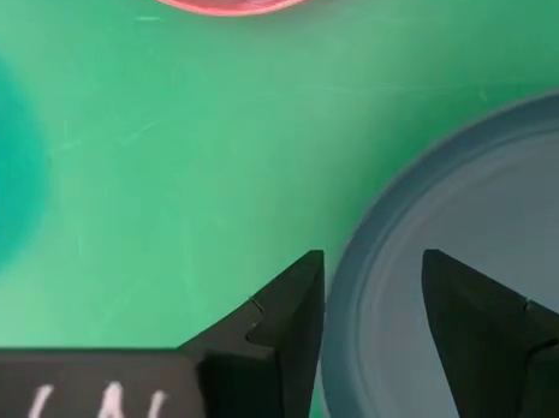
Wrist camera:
required lateral move for the dark teal plate at (549, 226) - right
